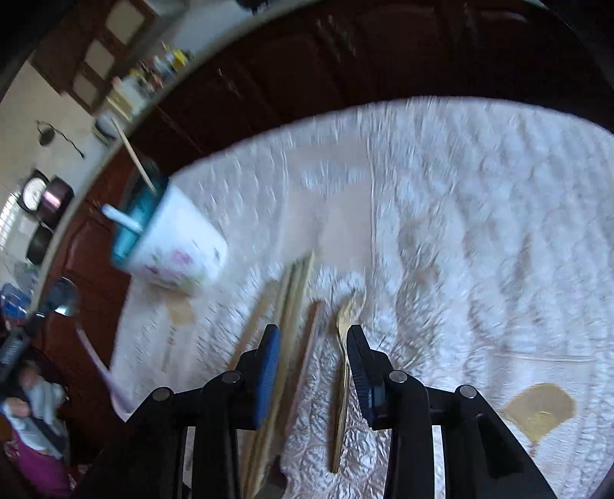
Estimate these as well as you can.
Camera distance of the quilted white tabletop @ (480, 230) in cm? about 15.2 centimetres
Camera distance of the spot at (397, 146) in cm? about 18.9 centimetres
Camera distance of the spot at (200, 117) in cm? about 77.1 centimetres
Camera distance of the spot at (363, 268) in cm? about 18.8 centimetres
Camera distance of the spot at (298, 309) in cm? about 19.7 centimetres
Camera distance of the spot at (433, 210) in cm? about 17.5 centimetres
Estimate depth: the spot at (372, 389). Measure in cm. about 7.0 centimetres
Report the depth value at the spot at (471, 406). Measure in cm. about 5.4 centimetres
